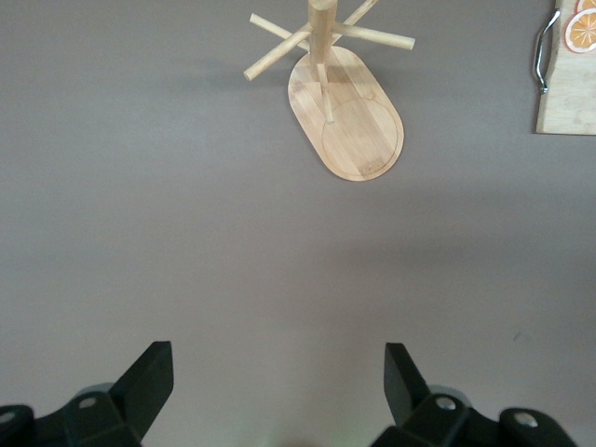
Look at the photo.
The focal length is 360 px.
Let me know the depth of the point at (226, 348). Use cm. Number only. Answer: 66
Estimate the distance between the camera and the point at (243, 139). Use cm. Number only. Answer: 59
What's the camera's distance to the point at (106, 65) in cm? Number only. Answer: 57
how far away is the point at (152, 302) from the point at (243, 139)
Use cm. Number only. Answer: 33
